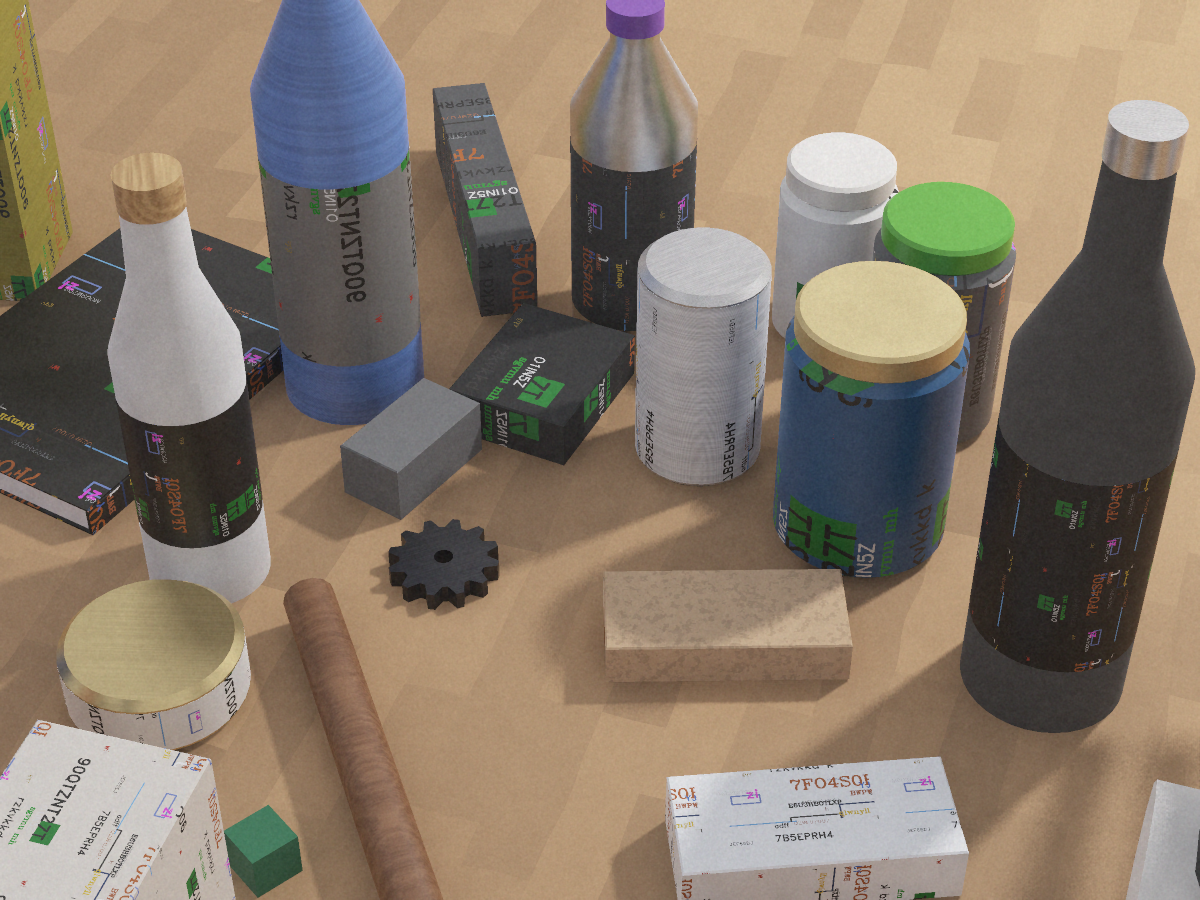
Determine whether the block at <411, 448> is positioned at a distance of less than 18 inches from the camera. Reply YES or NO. NO
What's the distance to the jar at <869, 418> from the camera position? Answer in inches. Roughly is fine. 38 inches
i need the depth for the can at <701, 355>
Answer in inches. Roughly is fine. 41 inches
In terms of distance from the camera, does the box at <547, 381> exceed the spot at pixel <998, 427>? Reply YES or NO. YES
